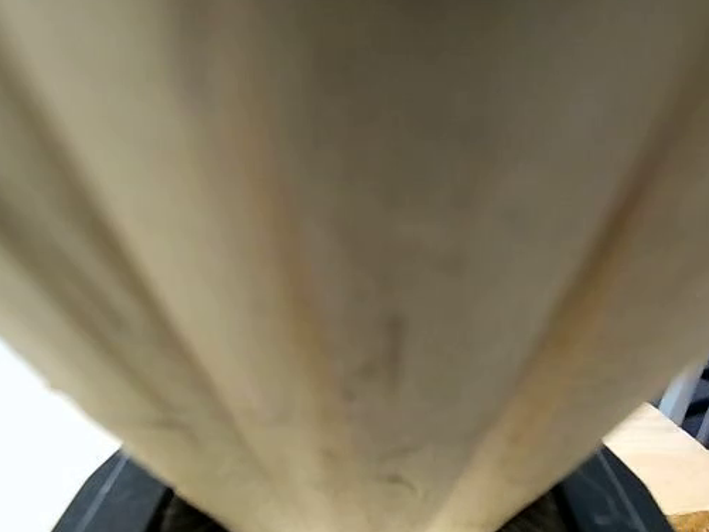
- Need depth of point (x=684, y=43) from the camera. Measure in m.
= 0.053
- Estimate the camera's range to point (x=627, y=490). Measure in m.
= 0.067
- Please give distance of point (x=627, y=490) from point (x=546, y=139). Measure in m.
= 0.060
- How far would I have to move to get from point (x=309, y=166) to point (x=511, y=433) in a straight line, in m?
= 0.046
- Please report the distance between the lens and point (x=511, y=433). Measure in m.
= 0.058
